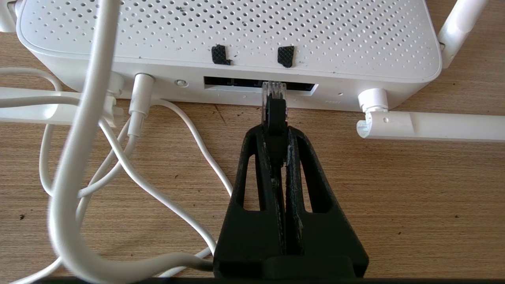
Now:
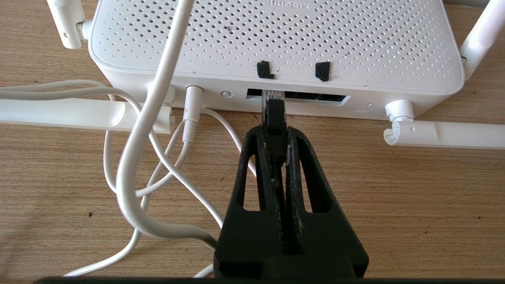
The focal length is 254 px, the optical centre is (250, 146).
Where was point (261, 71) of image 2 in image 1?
[216, 57]
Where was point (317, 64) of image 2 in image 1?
[279, 49]
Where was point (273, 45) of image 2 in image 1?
[231, 28]
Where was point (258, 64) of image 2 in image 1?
[213, 48]
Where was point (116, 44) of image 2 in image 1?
[49, 25]
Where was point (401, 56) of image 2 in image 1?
[374, 40]
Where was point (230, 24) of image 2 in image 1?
[183, 5]
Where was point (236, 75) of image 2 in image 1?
[189, 61]
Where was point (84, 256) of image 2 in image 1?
[11, 265]
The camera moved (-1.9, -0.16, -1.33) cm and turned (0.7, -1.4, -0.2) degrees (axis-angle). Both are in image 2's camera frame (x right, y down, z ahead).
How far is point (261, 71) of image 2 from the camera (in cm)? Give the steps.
Match in image 1: (216, 57)
Lens distortion: small
Corrected for the turn = (216, 57) rotated by (-0.7, 1.4, 0.2) degrees = (223, 61)
Disparity in x = 223 - 261 = -38 px
Pixels from centre = 223 - 250 = -27 px
Depth = (focal length * move right - pixels from centre * move ahead) / disparity = (254 * (-1.9) - (-27) * (-1.33)) / (-38) = (-482.6 - 35.91) / (-38) = -518.51 / (-38) = 13.6 cm
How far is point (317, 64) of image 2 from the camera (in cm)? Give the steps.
Match in image 1: (279, 49)
Lens distortion: small
Corrected for the turn = (279, 49) rotated by (-0.7, 1.4, 0.2) degrees = (285, 52)
Disparity in x = 285 - 317 = -32 px
Pixels from centre = 285 - 250 = 35 px
Depth = (focal length * move right - pixels from centre * move ahead) / disparity = (254 * (-1.9) - 35 * (-1.33)) / (-32) = (-482.6 - (-46.55)) / (-32) = -436.05 / (-32) = 13.6 cm
